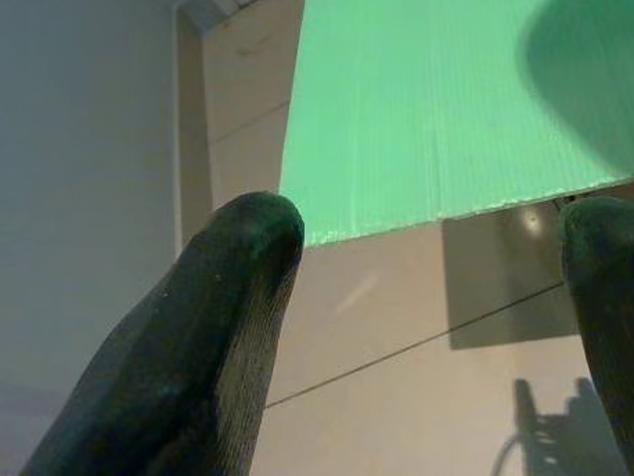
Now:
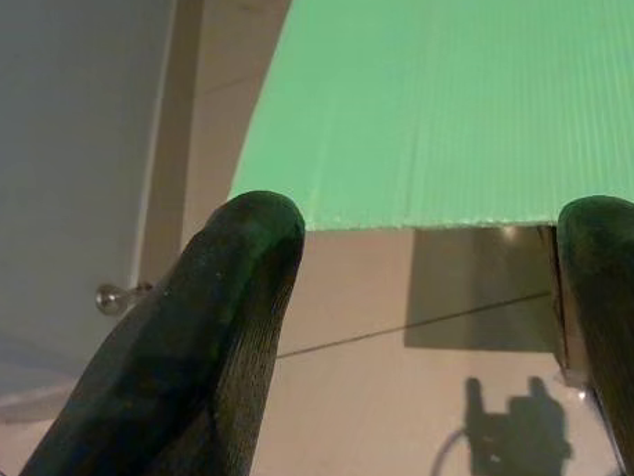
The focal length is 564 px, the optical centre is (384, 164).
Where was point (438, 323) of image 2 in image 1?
[480, 321]
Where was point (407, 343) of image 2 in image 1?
[453, 345]
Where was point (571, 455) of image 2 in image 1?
hidden
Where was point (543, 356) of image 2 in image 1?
hidden
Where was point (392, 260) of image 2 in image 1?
[425, 269]
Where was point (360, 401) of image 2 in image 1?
[418, 410]
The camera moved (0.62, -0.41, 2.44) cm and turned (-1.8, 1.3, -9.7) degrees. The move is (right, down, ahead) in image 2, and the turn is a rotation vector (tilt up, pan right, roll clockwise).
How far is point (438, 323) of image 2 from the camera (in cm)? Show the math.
Same point in image 1: (480, 321)
Lens distortion: small
With the camera's turn undone = (480, 321) rotated by (1.8, -1.3, 9.7) degrees = (440, 314)
Shift in y = 314 - 323 = -9 px, too small to triangulate
Depth ≈ 71.0 cm
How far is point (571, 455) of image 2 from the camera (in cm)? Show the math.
Same point in image 1: hidden, so can't triangulate
Depth ≈ 59.4 cm
